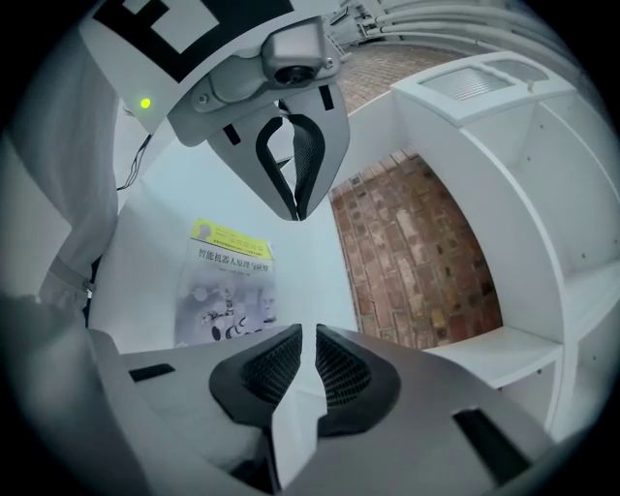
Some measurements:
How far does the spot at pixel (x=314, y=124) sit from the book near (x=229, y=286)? 24.8 centimeters
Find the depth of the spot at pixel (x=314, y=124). 7.5 centimeters
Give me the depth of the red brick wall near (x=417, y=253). 44.9 centimeters
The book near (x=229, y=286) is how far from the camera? 22.5 centimeters
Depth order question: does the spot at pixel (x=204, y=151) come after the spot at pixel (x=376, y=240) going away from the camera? No
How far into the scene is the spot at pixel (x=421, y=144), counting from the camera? 37.7 centimeters
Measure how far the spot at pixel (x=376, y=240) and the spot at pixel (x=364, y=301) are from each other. 24.2 centimeters
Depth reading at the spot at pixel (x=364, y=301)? 51.5 centimeters
